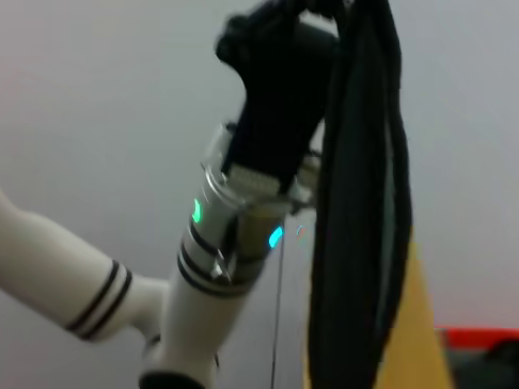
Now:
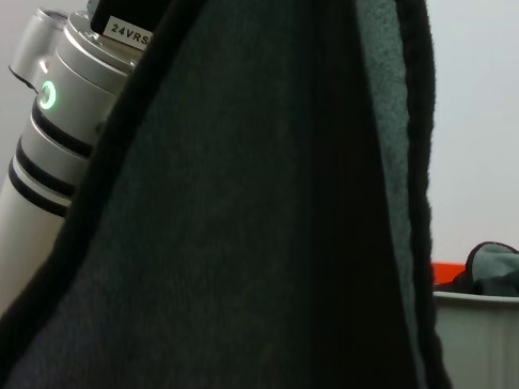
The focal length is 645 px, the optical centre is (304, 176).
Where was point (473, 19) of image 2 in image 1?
out of view
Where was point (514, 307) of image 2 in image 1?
out of view
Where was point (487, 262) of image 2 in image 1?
out of view
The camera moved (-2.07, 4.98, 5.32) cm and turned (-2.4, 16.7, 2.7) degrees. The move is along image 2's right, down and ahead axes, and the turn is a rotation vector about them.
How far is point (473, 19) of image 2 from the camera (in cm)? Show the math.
In image 1: out of view, so can't triangulate
Depth by eye ≈ 80.0 cm
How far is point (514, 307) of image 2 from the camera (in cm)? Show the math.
In image 1: out of view, so can't triangulate
Depth by eye ≈ 40.4 cm
